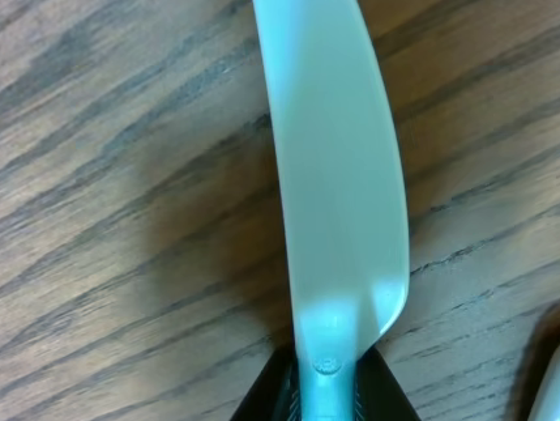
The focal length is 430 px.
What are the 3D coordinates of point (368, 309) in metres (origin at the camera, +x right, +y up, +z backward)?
(0.017, -0.019, -0.079)

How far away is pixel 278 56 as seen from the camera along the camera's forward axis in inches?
2.59

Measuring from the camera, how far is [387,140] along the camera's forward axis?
6.8cm

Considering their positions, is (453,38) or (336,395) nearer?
(453,38)

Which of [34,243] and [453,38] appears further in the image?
[34,243]

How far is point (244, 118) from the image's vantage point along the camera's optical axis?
0.241 feet

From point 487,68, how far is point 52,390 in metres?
0.118

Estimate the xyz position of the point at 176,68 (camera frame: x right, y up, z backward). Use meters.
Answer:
(-0.017, 0.023, -0.071)

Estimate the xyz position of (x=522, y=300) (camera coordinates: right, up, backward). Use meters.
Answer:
(0.050, -0.018, -0.082)

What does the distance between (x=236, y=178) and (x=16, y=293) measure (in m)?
0.056

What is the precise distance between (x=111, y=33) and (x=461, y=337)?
0.289 ft

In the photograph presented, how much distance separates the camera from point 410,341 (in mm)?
90

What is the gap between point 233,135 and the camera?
0.075m

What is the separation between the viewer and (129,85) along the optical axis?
0.074 m

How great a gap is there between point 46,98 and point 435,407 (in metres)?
0.103

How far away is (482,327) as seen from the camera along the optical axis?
0.283ft

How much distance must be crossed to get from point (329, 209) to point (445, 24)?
0.035 meters

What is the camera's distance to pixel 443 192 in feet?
0.246

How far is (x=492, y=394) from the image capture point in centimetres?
9.4

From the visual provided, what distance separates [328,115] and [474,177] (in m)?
0.029
